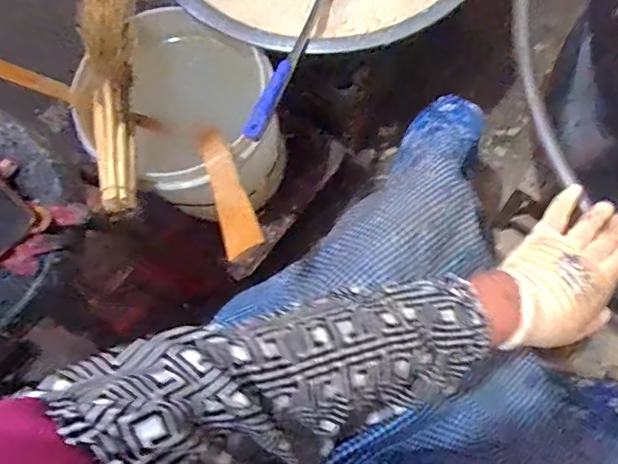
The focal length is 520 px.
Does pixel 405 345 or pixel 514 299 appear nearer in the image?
pixel 405 345

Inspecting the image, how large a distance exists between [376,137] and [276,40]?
1.248 ft

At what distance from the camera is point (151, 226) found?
108.3cm

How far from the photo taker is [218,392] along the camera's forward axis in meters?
0.292

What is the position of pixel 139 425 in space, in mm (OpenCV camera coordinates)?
(-74, 87, 246)

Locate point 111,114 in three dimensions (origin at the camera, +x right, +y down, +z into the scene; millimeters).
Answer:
(-231, -142, 668)

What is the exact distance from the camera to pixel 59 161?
0.628 metres

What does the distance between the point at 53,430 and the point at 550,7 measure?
3.783 feet

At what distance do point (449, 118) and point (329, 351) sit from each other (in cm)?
42.2

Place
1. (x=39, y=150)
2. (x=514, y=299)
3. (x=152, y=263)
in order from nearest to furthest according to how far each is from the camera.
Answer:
(x=514, y=299)
(x=39, y=150)
(x=152, y=263)

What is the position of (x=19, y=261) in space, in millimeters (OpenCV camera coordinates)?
(-297, 32, 598)

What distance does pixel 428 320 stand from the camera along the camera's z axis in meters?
0.353

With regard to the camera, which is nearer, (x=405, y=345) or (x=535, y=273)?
(x=405, y=345)

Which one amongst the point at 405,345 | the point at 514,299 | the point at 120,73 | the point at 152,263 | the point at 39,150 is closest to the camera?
the point at 405,345

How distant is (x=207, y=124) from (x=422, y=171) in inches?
16.30

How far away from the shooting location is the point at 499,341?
1.237ft

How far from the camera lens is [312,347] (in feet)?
1.075

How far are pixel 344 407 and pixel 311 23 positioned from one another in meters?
0.549

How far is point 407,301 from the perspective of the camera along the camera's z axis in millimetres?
364

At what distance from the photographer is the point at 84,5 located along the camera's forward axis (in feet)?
2.429

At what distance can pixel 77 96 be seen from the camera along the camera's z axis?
728 mm

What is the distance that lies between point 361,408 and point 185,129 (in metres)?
0.590
